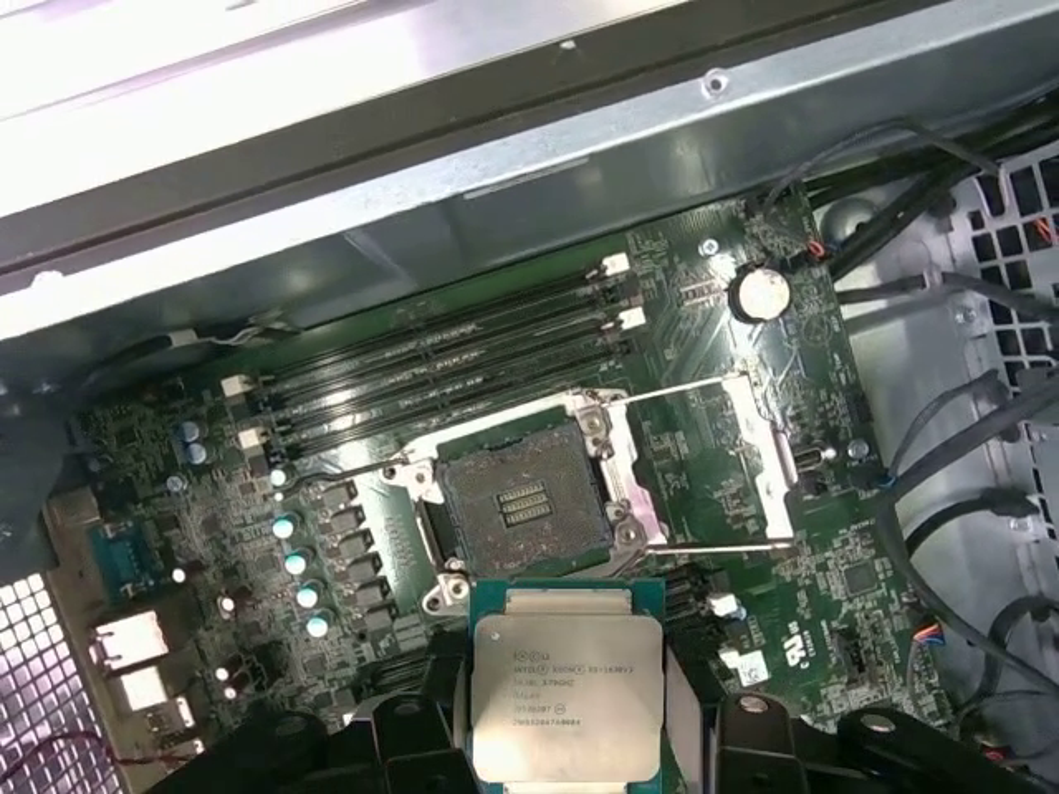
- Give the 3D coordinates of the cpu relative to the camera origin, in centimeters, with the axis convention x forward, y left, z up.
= (14.2, -0.9, -6.0)
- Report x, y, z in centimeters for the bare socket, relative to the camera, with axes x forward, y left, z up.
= (26.0, 0.3, -3.8)
